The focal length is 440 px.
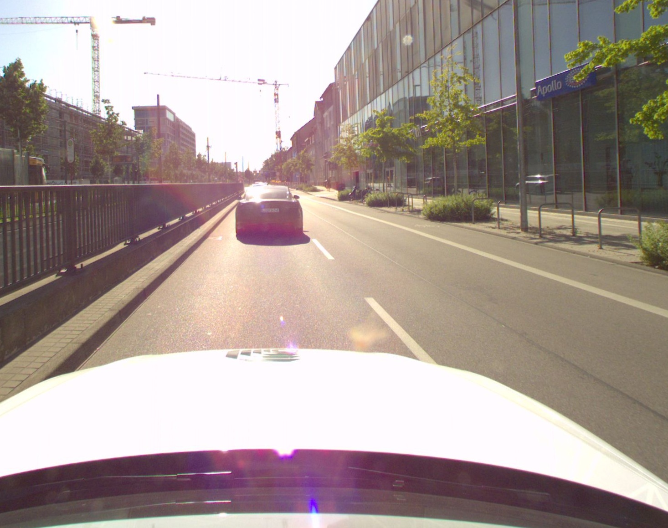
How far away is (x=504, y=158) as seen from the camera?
21.3 meters

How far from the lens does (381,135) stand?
26.4 m

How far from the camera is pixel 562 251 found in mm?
10466

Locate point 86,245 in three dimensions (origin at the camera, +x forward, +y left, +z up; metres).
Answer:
(5.15, 3.11, 0.19)

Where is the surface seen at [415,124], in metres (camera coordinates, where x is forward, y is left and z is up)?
(31.91, -5.65, 9.87)

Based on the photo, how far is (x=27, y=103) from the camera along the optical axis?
14.9 metres

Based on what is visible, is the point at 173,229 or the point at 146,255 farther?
the point at 173,229

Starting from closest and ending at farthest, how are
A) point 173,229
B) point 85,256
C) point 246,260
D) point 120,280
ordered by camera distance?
1. point 85,256
2. point 120,280
3. point 246,260
4. point 173,229

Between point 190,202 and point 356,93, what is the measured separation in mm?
40554

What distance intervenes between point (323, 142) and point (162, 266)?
71536 millimetres

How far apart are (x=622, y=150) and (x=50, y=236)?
641 inches

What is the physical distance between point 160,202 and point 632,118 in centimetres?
969

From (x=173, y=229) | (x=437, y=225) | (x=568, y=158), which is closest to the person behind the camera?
(x=173, y=229)

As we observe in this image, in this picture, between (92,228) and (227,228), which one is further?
(227,228)

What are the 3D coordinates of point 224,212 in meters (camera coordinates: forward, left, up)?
(19.48, 5.01, 2.20)

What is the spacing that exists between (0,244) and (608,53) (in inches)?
421

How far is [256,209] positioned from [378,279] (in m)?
5.31

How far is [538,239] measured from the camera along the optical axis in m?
11.9

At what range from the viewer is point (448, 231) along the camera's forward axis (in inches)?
550

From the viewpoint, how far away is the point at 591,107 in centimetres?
1586

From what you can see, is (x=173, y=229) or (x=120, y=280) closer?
(x=120, y=280)

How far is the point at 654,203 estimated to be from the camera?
18464 mm

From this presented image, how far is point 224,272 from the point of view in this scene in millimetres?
7588
